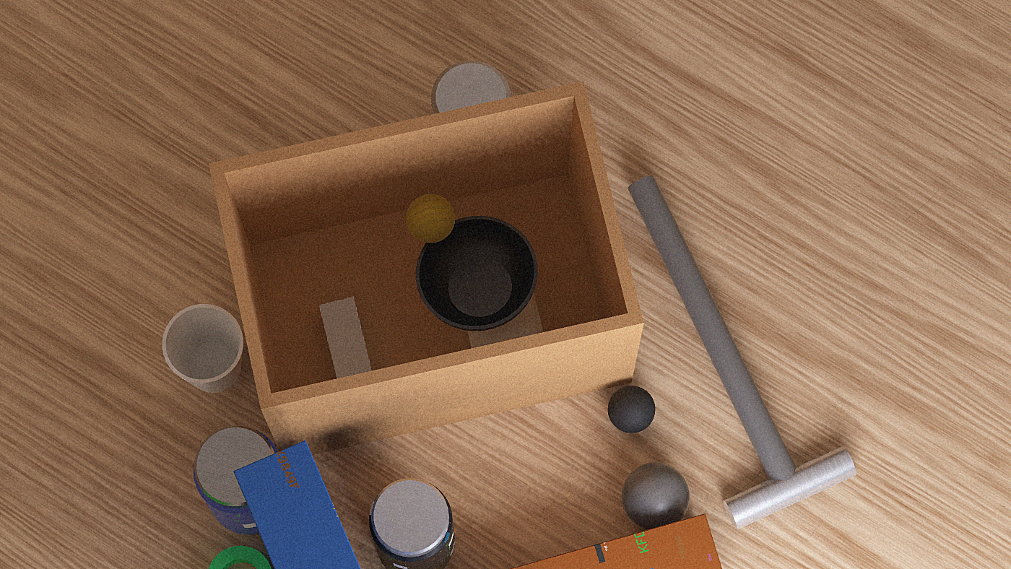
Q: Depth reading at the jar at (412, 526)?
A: About 2.15 meters from the camera.
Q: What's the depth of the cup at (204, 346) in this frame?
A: I'd say 2.32 meters.
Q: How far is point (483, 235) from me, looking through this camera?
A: Somewhere near 2.26 meters.
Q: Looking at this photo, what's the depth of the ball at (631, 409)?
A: I'd say 2.27 meters.
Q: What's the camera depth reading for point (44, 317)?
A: 2.33 meters from the camera.
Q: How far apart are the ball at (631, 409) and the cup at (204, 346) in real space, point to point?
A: The distance is about 0.37 meters.
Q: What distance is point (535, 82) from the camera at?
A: I'd say 2.38 meters.
